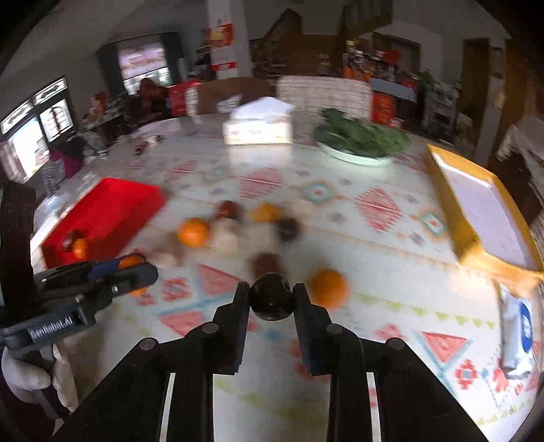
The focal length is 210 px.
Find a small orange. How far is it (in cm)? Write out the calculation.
Location: (193, 234)
Opposite edges: (193, 218), (193, 247)
Size in the image = 247 − 218 = 29 px
Real size ≈ 3.3 cm
Distance = focal length × real size / size in the image = 210 × 3.3 / 29 = 23.9 cm
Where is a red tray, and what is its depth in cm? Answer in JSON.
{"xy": [118, 207], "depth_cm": 31.9}
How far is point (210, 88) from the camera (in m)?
0.82
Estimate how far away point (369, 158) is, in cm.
32.2
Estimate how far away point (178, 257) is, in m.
0.23
